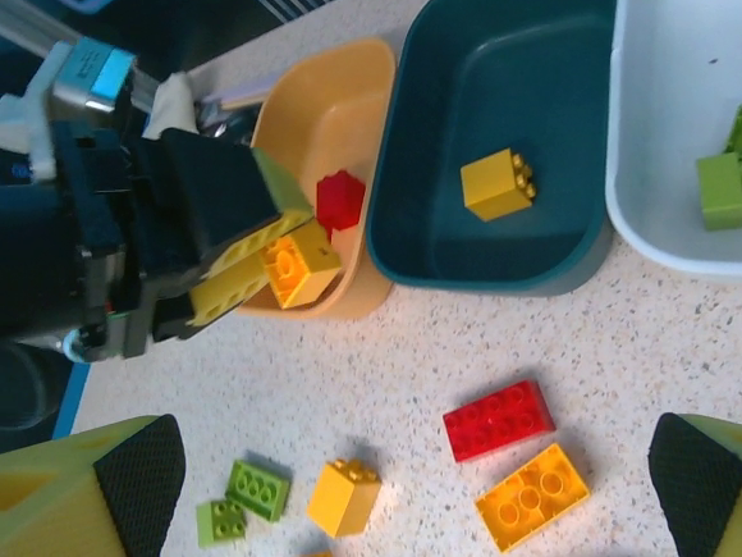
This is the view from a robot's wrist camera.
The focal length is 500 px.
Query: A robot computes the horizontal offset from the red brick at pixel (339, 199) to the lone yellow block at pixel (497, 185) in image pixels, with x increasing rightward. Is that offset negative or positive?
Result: Positive
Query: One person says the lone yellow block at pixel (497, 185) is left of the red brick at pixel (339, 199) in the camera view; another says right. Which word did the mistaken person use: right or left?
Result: Left
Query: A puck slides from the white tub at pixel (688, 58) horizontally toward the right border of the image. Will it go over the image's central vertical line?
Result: No
